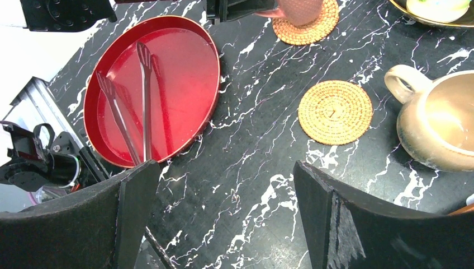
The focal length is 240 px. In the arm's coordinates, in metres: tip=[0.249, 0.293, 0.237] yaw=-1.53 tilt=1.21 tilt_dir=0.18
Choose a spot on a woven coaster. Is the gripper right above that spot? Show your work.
Woven coaster: at (335, 109)
Spot straight below the gripper: (284, 193)
Offset right in the picture: about 0.082 m
Offset up in the picture: about 0.113 m
Picture right, in the arm's axes = (cos(yaw), sin(yaw)) = (cos(-1.53), sin(-1.53)) = (0.041, -0.999)
Picture up, in the arm's axes = (-sin(yaw), cos(yaw)) = (0.999, 0.041)
Move = offset right * picture right + offset up * picture up = 0.082 * (0.041, -0.999) + 0.113 * (0.999, 0.041) = (0.116, -0.077) m
Target = tip + move = (0.249, 0.293) + (0.116, -0.077) = (0.365, 0.216) m
Distance to move = sqrt(0.116^2 + (-0.077)^2) = 0.139 m
Lined up (within 0.02 m)? 0.139 >= 0.02, so no
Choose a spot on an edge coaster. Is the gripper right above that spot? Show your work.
Edge coaster: at (303, 35)
Spot straight below the gripper: (284, 193)
Offset right in the picture: about 0.051 m
Offset up in the picture: about 0.247 m
Picture right, in the arm's axes = (cos(yaw), sin(yaw)) = (cos(-1.53), sin(-1.53)) = (0.041, -0.999)
Picture up, in the arm's axes = (-sin(yaw), cos(yaw)) = (0.999, 0.041)
Move = offset right * picture right + offset up * picture up = 0.051 * (0.041, -0.999) + 0.247 * (0.999, 0.041) = (0.249, -0.041) m
Target = tip + move = (0.249, 0.293) + (0.249, -0.041) = (0.498, 0.252) m
Distance to move = sqrt(0.249^2 + (-0.041)^2) = 0.252 m
Lined up (within 0.02 m)? 0.252 >= 0.02, so no
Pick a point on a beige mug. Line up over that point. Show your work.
Beige mug: at (435, 120)
Spot straight below the gripper: (284, 193)
Offset right in the picture: about 0.195 m
Offset up in the picture: about 0.079 m
Picture right, in the arm's axes = (cos(yaw), sin(yaw)) = (cos(-1.53), sin(-1.53)) = (0.041, -0.999)
Picture up, in the arm's axes = (-sin(yaw), cos(yaw)) = (0.999, 0.041)
Move = offset right * picture right + offset up * picture up = 0.195 * (0.041, -0.999) + 0.079 * (0.999, 0.041) = (0.087, -0.192) m
Target = tip + move = (0.249, 0.293) + (0.087, -0.192) = (0.336, 0.101) m
Distance to move = sqrt(0.087^2 + (-0.192)^2) = 0.211 m
Lined up to begin with (within 0.02 m)? 0.211 >= 0.02, so no
